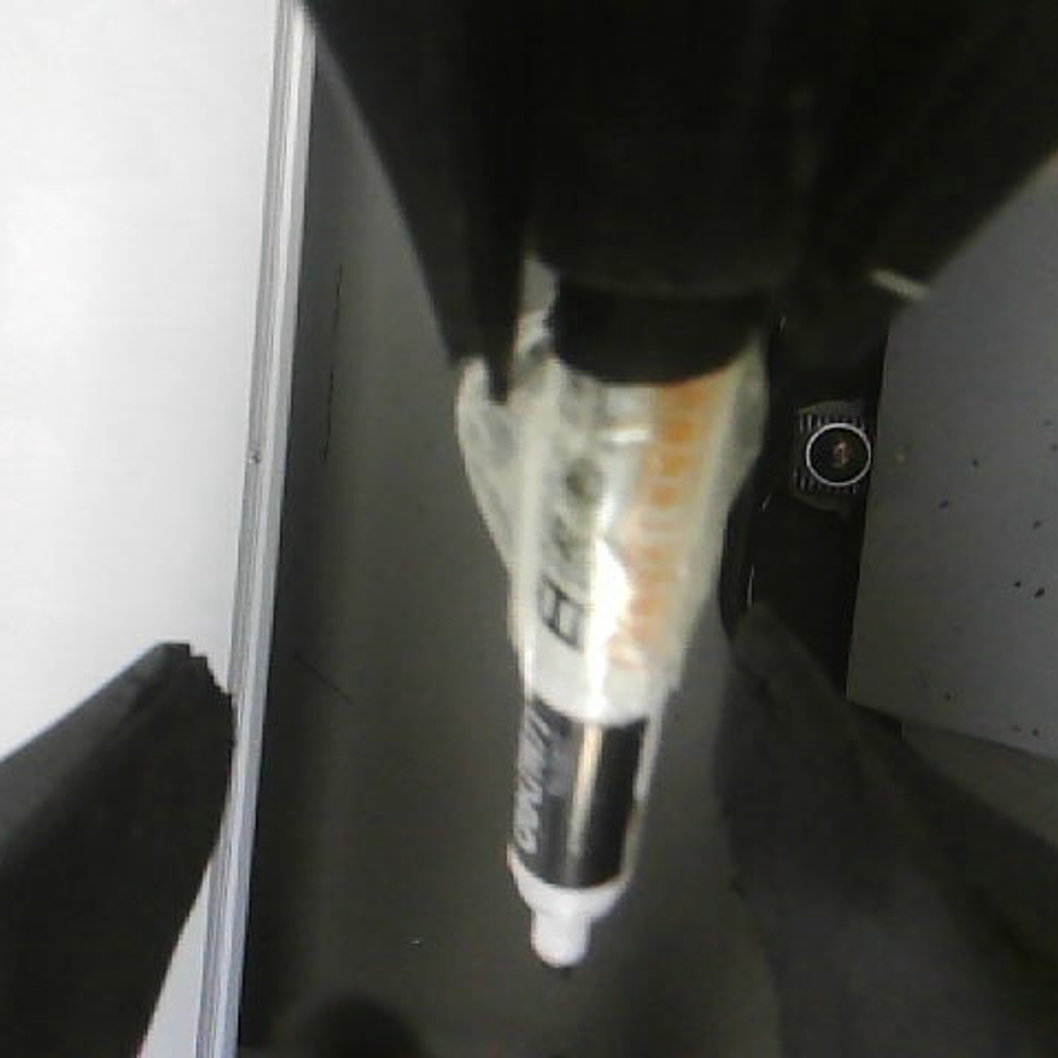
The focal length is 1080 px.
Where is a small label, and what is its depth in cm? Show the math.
Pixel: (576, 770)
Edges: (517, 788), (633, 804)
Size in the image = √((633 - 517)² + (804 - 788)²) = 117 px
Physical size ≈ 1.1 cm
Distance = focal length · physical size / size in the image = 1080 · 1.1 / 117 = 10.2 cm
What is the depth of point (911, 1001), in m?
0.079
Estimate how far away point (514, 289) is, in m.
0.070
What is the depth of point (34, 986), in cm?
8.1
